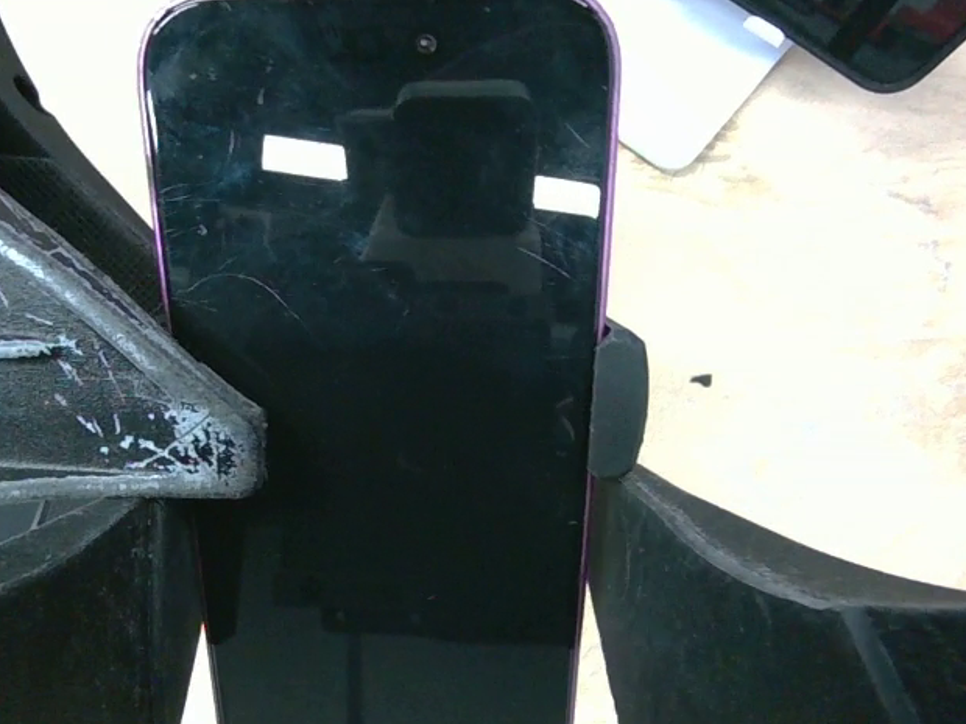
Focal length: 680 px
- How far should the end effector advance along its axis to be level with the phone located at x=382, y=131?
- For the fingertips to be even with the phone located at x=382, y=131, the arm must advance 0.9 cm.
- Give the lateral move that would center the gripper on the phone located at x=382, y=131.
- To line the gripper up with the phone located at x=382, y=131, it needs to move 0.2 cm left.
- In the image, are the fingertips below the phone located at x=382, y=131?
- Yes.
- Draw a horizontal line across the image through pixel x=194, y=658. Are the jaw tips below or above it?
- The jaw tips appear above pixel x=194, y=658 in the image.
